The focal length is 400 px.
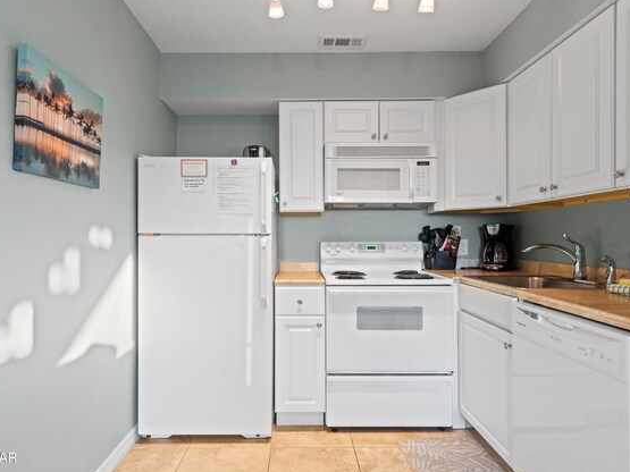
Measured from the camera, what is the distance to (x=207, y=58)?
276 cm

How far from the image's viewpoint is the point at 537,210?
2.69 metres

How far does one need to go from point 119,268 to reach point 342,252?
61.0 inches

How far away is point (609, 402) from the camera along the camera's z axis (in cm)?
128

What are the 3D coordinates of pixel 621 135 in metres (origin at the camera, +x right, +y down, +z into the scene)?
(1.21, -0.40, 1.63)

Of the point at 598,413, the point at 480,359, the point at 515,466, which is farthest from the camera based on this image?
the point at 480,359

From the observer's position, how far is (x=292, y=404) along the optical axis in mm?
2412

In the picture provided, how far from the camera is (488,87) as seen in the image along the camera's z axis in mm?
2572

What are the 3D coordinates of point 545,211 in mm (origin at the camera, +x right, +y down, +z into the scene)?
(1463, -155, 2606)

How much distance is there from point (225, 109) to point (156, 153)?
650 millimetres

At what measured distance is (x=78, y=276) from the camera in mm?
1677

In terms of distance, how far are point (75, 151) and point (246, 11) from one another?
131cm

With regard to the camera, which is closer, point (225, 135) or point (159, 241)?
point (159, 241)

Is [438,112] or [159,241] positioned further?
[438,112]

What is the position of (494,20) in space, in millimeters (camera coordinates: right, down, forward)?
(1082, -1302, 2470)

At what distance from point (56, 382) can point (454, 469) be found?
75.3 inches

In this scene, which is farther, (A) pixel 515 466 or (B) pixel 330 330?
(B) pixel 330 330

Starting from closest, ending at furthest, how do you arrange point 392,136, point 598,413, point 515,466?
point 598,413 → point 515,466 → point 392,136

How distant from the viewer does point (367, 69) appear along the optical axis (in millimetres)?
2804

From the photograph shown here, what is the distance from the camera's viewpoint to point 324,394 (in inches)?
95.0

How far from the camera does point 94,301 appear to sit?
182 cm

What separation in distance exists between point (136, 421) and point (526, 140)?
2750 millimetres

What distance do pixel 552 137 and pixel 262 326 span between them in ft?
5.96
